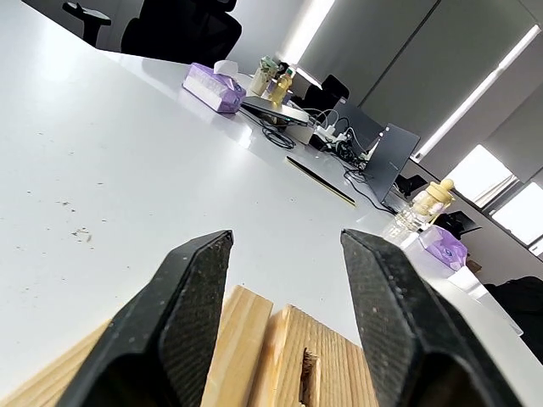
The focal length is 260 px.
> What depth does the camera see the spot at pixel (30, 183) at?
~7.0 inches
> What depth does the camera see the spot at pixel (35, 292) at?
~5.2 inches
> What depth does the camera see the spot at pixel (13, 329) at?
~4.5 inches
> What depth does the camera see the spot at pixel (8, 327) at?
~4.5 inches
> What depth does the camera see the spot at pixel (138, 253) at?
~7.3 inches
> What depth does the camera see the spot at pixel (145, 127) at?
~13.1 inches
